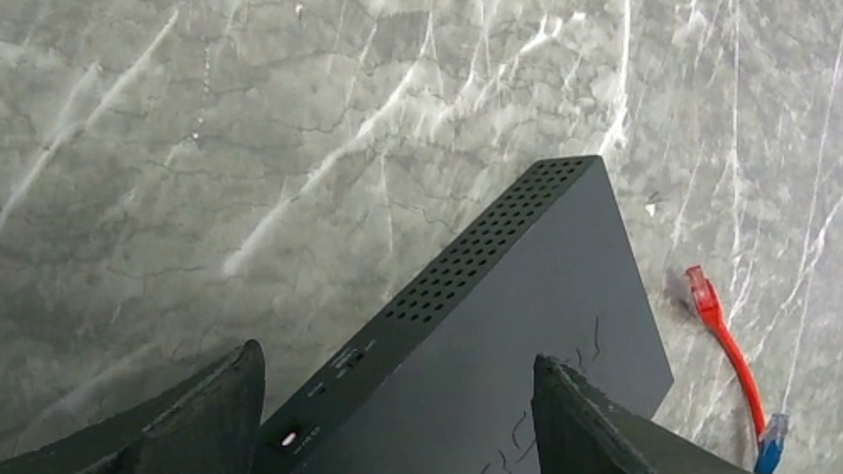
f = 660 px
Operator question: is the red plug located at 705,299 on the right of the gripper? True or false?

True

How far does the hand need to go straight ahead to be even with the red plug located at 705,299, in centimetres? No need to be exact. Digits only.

12

